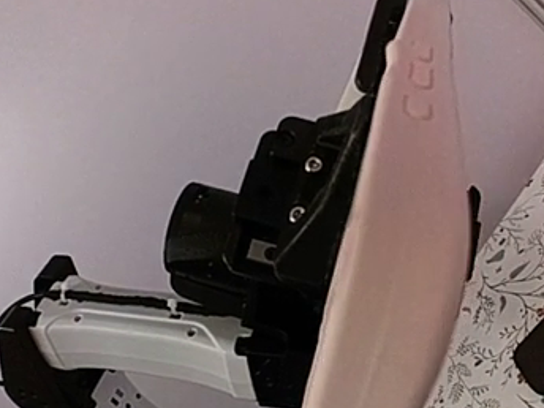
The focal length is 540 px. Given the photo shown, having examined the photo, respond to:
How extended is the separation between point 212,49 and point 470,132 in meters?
0.38

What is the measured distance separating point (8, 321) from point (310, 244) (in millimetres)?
299

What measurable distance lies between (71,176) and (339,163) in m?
0.61

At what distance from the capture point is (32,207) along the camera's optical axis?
0.69 metres

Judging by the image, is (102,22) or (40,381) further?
(102,22)

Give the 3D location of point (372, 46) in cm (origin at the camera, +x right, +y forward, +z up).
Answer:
(4.3, 23.0, 7.0)

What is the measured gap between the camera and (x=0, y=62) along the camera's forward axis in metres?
0.66

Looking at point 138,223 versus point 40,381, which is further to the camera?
point 138,223

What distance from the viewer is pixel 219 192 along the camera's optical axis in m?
0.31

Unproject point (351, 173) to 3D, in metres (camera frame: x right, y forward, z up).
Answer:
(0.023, 0.154, 0.009)

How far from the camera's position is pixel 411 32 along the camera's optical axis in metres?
0.10

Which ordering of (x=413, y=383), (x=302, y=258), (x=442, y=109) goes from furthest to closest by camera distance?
(x=302, y=258)
(x=442, y=109)
(x=413, y=383)

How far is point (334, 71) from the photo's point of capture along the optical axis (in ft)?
2.34

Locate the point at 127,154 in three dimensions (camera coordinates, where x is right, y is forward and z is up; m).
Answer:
(-0.191, 0.696, 0.067)

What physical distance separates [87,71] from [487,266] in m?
0.58

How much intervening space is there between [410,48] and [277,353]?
25.6cm

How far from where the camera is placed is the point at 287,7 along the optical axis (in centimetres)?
69.9

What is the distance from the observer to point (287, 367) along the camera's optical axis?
31.6cm

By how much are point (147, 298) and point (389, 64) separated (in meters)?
0.33

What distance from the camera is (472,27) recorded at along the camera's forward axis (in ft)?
2.39

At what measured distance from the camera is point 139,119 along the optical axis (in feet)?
2.27

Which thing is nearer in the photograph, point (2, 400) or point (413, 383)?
point (413, 383)

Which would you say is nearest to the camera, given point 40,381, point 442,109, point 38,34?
point 442,109
